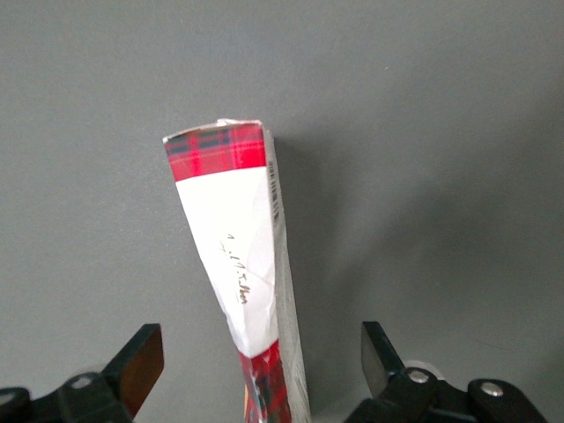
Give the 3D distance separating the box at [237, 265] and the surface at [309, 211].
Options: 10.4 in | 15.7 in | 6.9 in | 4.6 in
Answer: 4.6 in
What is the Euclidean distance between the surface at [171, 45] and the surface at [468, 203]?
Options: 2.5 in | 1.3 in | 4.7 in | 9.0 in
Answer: 9.0 in
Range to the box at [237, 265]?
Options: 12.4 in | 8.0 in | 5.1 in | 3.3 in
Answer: 5.1 in
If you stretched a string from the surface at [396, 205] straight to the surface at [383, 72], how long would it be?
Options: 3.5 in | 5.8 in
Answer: 3.5 in
